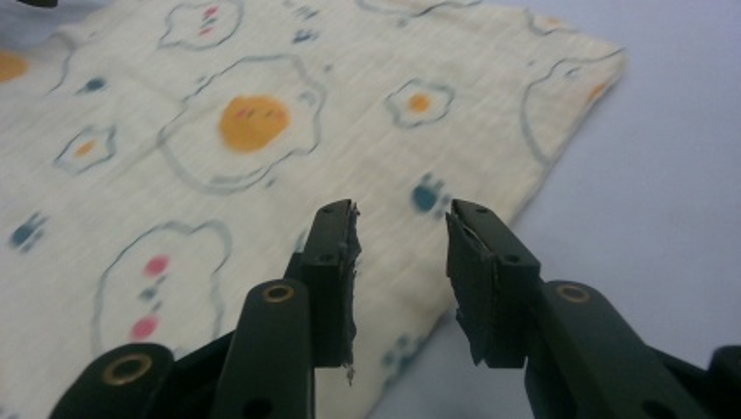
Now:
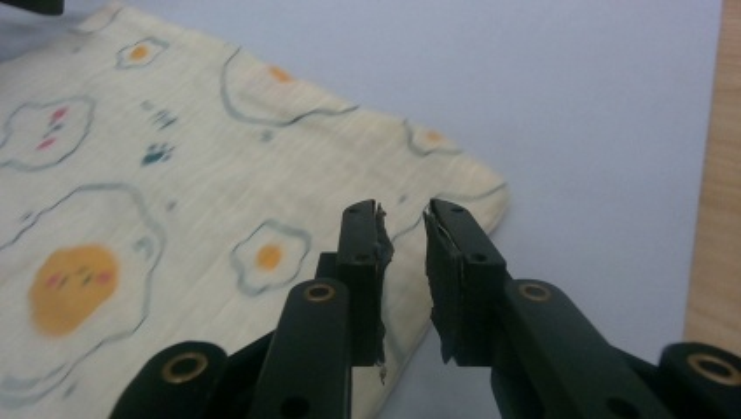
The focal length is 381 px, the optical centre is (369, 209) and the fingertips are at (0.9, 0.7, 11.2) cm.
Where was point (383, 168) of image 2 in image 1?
[509, 44]
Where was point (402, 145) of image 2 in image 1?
[525, 28]
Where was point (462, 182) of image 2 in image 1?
[583, 50]
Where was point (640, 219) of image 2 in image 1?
out of view
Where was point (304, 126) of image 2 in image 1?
[435, 15]
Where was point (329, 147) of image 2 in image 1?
[459, 30]
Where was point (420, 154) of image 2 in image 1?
[541, 34]
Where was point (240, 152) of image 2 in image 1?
[380, 34]
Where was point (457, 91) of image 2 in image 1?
out of view
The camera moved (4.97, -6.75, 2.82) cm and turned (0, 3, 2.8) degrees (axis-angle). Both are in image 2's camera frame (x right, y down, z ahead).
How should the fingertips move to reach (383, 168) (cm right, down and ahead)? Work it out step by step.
Same point in image 1: (509, 44)
Lens distortion: small
Corrected for the turn = (509, 44) rotated by (0, -3, -2.8) degrees = (479, 41)
Shift in y = 41 − 168 = -127 px
Pixels from centre = 41 − 209 = -168 px
Depth = (focal length × move down − pixels from centre × move ahead) ÷ shift = (381 × (-6.75) − (-168) × 2.82) ÷ (-127) = (-2571.75 − (-473.76)) ÷ (-127) = -2097.99 ÷ (-127) = 16.5 cm
Right of the camera = (x − centre x) × depth ÷ focal length = (383 − 369) × 16.5 ÷ 381 = 0.6 cm
Down from the camera = (y − centre y) × depth ÷ focal length = (168 − 209) × 16.5 ÷ 381 = -1.8 cm
Offset = (right, down, depth) − fingertips = (0.6, -1.8, 16.5) − (0.9, 0.7, 11.2) = (-0.3, -2.5, 5.3) cm
If I closed now, would that point be between the fingertips? no
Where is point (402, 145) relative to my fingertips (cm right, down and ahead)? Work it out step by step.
Same point in image 1: (525, 28)
Lens distortion: small
Corrected for the turn = (525, 28) rotated by (0, -3, -2.8) degrees = (493, 25)
Shift in y = 25 − 145 = -120 px
Pixels from centre = 25 − 209 = -184 px
Depth = (focal length × move down − pixels from centre × move ahead) ÷ shift = (381 × (-6.75) − (-184) × 2.82) ÷ (-120) = (-2571.75 − (-518.88)) ÷ (-120) = -2052.87 ÷ (-120) = 17.1 cm
Right of the camera = (x − centre x) × depth ÷ focal length = (402 − 369) × 17.1 ÷ 381 = 1.5 cm
Down from the camera = (y − centre y) × depth ÷ focal length = (145 − 209) × 17.1 ÷ 381 = -2.9 cm
Offset = (right, down, depth) − fingertips = (1.5, -2.9, 17.1) − (0.9, 0.7, 11.2) = (0.6, -3.6, 5.9) cm
If I closed now, would that point be between the fingertips? no
